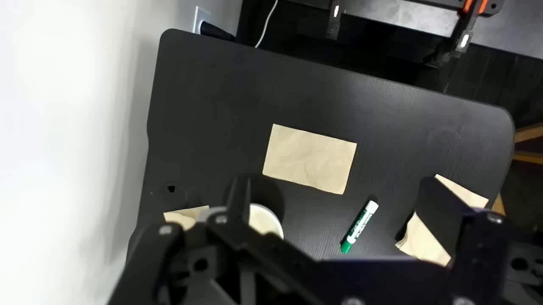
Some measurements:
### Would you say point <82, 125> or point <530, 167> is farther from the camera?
Point <530, 167>.

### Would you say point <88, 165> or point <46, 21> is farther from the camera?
Point <88, 165>.

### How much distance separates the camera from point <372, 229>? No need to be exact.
24 in.

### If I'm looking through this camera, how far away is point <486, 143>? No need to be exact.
22 in.

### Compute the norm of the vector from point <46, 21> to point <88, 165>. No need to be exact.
11 in.

